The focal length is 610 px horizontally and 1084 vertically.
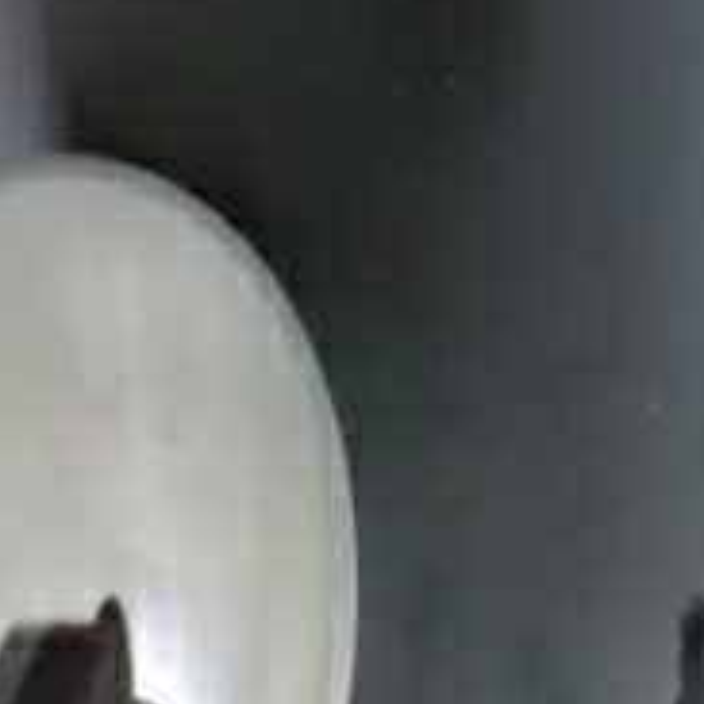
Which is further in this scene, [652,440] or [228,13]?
[652,440]

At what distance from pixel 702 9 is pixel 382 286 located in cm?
6.0

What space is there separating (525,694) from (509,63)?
4.09 inches

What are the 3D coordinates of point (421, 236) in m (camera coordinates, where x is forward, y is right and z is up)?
(0.115, 0.013, 0.012)

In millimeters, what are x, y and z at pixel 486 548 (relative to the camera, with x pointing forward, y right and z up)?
(145, 32, -26)

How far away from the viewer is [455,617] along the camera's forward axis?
0.156 metres

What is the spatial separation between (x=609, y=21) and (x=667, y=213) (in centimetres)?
2.4

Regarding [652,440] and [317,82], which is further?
[652,440]

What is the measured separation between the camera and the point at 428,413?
0.131 metres

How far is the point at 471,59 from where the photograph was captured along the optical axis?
10.1 cm

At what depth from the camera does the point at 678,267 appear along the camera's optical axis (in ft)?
0.362

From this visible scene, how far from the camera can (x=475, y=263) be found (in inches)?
4.55

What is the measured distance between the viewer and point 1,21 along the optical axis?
0.110 meters

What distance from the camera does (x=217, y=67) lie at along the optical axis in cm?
10.7

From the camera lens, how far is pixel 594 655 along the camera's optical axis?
155 millimetres

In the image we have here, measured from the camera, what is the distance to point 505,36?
3.89 inches

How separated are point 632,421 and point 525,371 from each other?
0.077 ft

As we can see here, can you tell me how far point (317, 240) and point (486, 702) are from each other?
94 mm

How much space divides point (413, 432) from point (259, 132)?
0.165 ft

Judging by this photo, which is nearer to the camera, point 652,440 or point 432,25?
point 432,25

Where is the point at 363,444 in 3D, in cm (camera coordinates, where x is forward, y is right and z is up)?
(13.7, 0.3, -1.2)
